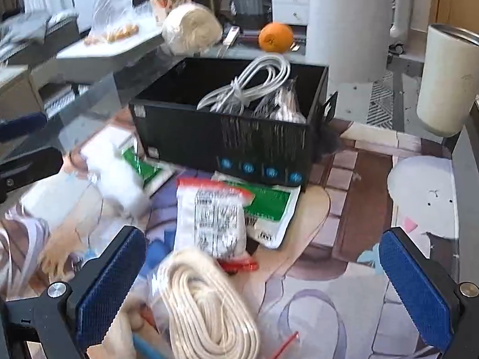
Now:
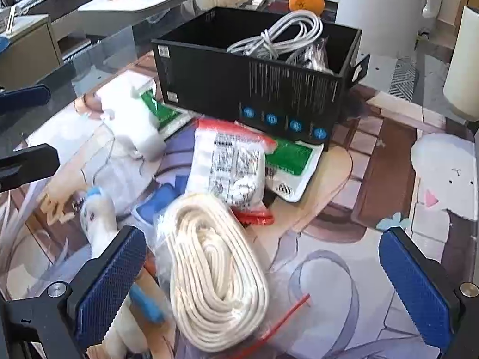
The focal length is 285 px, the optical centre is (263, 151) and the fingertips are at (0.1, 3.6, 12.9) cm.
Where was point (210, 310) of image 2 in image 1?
[208, 353]
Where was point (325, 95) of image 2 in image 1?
[296, 142]
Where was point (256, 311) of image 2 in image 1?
[249, 351]
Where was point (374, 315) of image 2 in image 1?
[362, 342]
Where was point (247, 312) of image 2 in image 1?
[241, 352]
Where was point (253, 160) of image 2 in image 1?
[233, 214]
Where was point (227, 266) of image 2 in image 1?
[218, 315]
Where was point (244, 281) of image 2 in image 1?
[236, 326]
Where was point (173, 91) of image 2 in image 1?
[153, 146]
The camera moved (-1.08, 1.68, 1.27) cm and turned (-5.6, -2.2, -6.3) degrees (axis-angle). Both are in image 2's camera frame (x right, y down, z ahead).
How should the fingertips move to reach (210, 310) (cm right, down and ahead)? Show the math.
Match in image 1: (208, 353)
Lens distortion: too large to triangulate
Depth by eye ≈ 13.0 cm
Right of the camera ≈ -2.8 cm
Down from the camera ≈ 8.3 cm
Offset = (right, down, depth) - fingertips = (-2.8, 8.3, 13.0) - (0.1, 3.6, 12.9) = (-2.9, 4.7, 0.1) cm
Between the fingers? no
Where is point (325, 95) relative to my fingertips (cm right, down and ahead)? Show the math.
Match in image 1: (296, 142)
Lens distortion: too large to triangulate
Depth by eye ≈ 20.7 cm
Right of the camera ≈ 4.7 cm
Down from the camera ≈ -4.2 cm
Offset = (right, down, depth) - fingertips = (4.7, -4.2, 20.7) - (0.1, 3.6, 12.9) = (4.6, -7.8, 7.8) cm
Between the fingers? no
